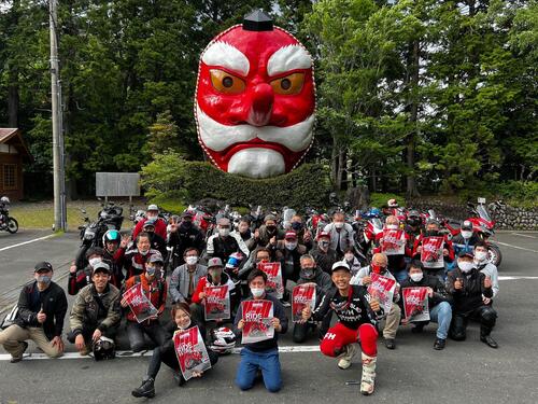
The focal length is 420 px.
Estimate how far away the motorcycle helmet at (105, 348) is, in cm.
432.0
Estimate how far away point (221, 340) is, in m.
4.504
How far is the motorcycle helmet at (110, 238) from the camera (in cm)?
544.1
